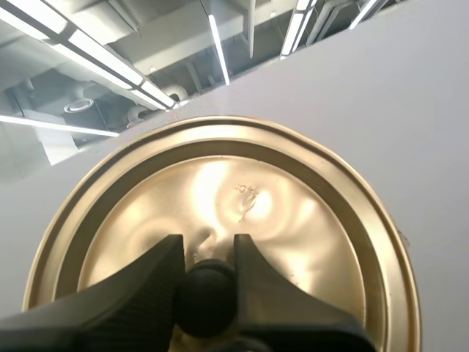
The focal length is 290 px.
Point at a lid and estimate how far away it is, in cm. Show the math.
Pixel: (209, 180)
Edge pixels: (63, 204), (402, 244)
Apparent span = √((402 - 63)² + (244 - 204)²) = 341 px
True span ≈ 15.6 cm
Distance = focal length · true span / apparent span = 290 · 15.6 / 341 = 13.3 cm
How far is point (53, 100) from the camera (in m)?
2.411
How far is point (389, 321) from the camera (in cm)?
11.8
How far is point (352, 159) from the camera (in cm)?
29.2
